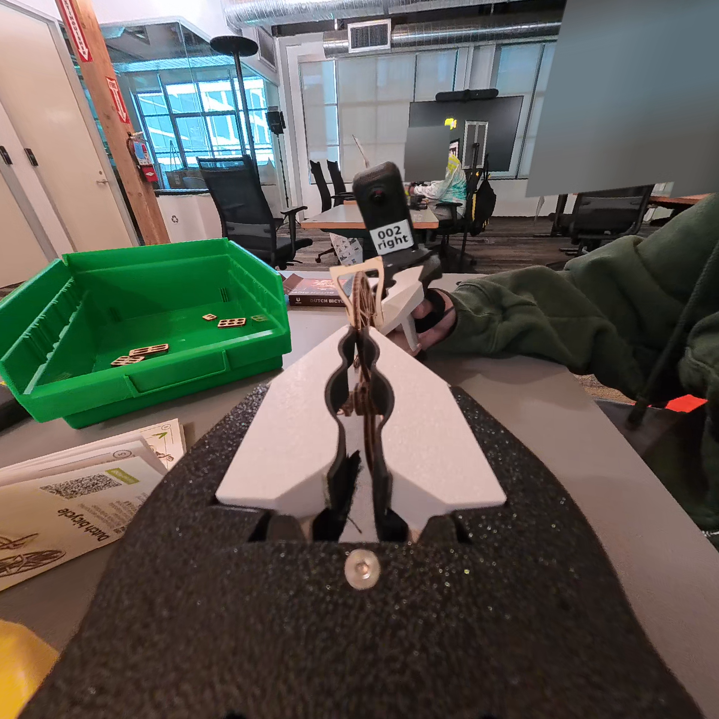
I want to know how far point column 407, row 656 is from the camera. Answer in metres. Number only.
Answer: 0.041
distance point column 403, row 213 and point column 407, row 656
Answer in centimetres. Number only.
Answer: 31.1
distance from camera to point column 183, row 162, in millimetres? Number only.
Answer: 4899
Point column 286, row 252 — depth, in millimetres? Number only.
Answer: 2156
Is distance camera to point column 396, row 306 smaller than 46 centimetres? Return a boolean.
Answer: True
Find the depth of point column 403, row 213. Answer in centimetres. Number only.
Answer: 29.1
